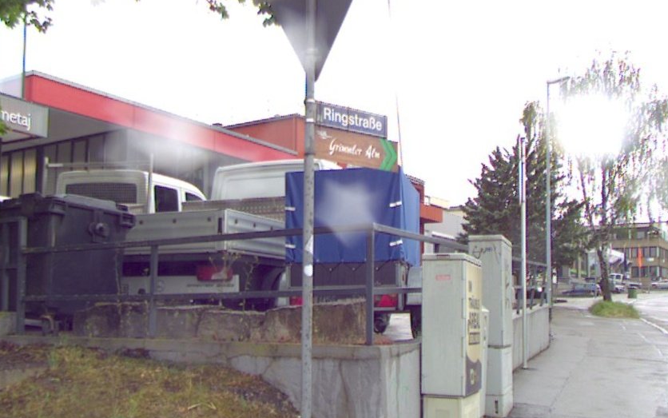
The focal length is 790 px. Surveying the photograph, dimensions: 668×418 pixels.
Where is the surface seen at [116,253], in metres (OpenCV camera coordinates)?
(-2.06, 0.40, 7.33)

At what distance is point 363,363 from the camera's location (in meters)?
4.84

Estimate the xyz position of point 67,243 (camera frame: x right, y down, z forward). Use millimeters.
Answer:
(-2296, 281, 6673)

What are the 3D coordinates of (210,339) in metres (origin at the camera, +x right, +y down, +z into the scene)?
(-0.87, 0.88, 5.47)

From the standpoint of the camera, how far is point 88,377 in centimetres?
528

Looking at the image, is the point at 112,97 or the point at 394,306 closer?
the point at 394,306

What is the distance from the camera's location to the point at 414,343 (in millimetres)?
5463

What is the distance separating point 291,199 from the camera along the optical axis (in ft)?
25.6

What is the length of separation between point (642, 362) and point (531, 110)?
33.4 metres

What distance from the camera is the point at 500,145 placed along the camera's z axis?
42.4 m

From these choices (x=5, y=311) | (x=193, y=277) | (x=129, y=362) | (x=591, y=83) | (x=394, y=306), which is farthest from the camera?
(x=591, y=83)

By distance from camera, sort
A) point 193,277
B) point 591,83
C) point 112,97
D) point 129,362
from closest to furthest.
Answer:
point 129,362
point 193,277
point 112,97
point 591,83

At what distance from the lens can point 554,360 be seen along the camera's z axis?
12188 mm

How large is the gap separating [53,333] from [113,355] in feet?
4.10

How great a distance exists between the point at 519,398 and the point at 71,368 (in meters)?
4.70

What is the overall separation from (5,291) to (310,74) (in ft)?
12.1

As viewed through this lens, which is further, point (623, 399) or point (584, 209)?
point (584, 209)

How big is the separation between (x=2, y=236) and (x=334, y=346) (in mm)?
3670

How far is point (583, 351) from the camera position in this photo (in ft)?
48.8

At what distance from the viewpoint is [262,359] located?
523 centimetres

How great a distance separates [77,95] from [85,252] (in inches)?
746

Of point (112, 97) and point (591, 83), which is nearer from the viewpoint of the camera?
point (112, 97)

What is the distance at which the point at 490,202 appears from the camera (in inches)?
1653
